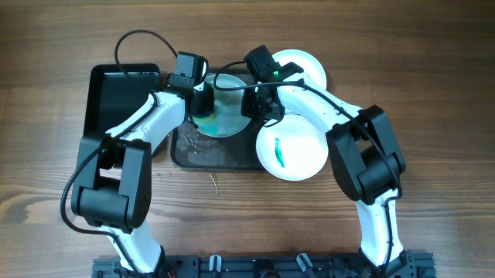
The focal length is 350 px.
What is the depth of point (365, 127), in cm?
55.2
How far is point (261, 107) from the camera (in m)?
0.820
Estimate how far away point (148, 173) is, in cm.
49.7
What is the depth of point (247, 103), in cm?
84.5
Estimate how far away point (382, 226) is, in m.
0.605
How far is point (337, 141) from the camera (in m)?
0.507
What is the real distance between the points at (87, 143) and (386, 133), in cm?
42.5
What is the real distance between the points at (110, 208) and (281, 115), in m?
0.496
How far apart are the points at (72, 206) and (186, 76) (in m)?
0.341
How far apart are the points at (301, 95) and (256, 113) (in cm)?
24.2
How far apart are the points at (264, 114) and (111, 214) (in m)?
0.463
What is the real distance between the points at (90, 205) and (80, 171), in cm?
4.9
